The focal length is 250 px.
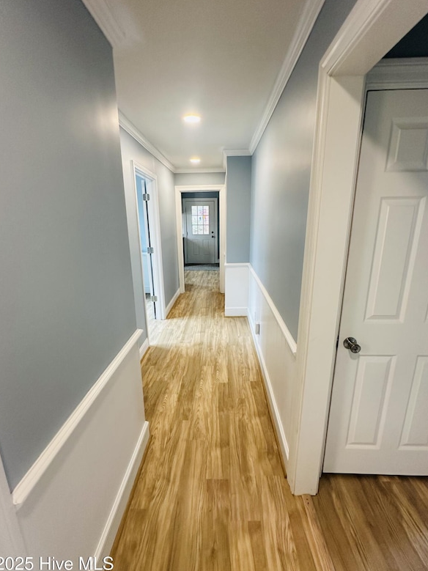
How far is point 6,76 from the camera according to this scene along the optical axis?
24.0 inches

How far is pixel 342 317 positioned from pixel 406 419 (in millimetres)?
716

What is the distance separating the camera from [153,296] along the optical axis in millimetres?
3827

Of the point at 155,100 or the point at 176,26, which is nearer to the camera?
the point at 176,26

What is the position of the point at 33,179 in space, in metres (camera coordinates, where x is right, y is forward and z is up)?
(-0.52, 0.70, 0.30)

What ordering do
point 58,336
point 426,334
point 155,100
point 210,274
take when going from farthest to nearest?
1. point 210,274
2. point 155,100
3. point 426,334
4. point 58,336

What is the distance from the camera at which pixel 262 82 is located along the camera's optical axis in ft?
5.24

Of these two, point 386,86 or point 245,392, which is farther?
point 245,392

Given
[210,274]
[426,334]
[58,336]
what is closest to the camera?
[58,336]

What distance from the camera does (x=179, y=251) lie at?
4807 millimetres

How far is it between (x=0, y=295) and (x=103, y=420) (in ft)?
2.53

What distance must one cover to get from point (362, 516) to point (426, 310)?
42.6 inches

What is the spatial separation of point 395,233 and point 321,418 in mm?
951

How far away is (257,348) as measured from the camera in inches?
109

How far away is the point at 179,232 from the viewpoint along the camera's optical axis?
4.74m

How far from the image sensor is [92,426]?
102 cm

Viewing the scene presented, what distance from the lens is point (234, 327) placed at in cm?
353

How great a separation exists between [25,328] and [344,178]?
1.18m

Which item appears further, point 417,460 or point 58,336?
point 417,460

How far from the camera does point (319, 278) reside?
106cm

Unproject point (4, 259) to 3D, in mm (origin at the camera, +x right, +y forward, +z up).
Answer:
(-514, 606, 64)

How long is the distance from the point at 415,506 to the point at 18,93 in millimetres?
2372

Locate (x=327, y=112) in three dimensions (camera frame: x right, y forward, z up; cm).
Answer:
(42, 90, 65)
